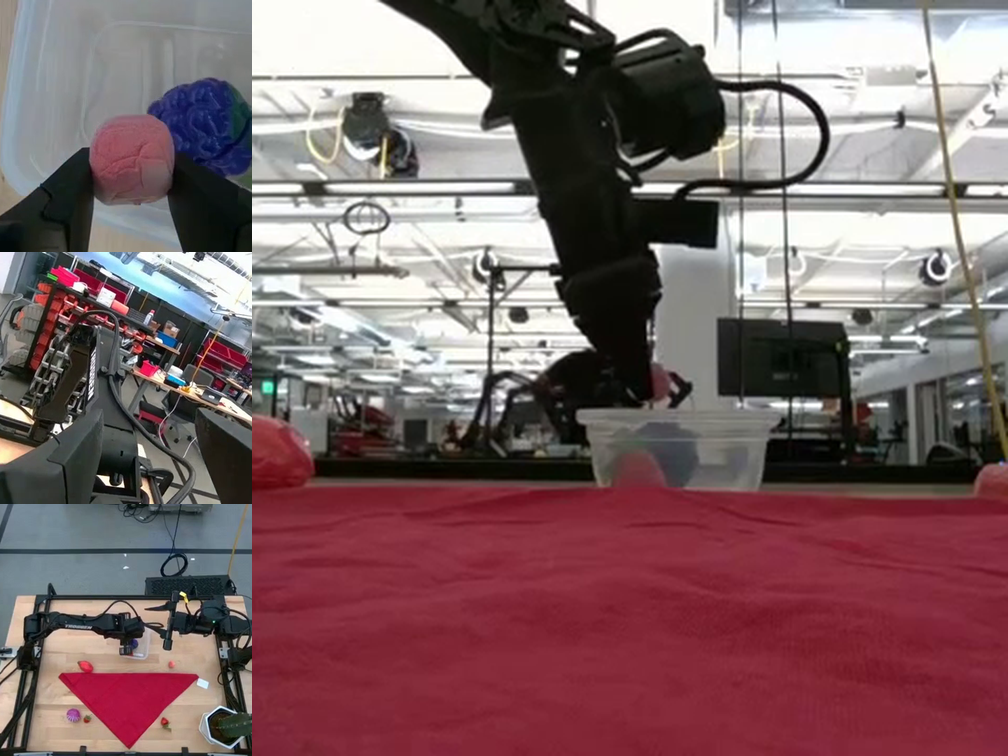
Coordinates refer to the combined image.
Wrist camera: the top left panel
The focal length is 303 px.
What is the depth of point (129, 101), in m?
0.18
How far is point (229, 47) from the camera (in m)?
0.16
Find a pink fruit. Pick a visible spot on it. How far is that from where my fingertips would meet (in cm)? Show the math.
Where the fingertips would meet: at (133, 166), depth ≈ 11.0 cm
Pink fruit: at (131, 160), depth ≈ 8.7 cm
Forward = object depth - fingertip depth = 8.7 - 11.0 = -2.3 cm
Right of the fingertips ≈ -0.3 cm
Down from the fingertips ≈ -0.6 cm
Distance = √(forward² + right² + down²) = √((-2.3)² + (-0.3)² + (-0.6)²) = 2.4 cm
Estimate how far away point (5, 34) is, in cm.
21.0
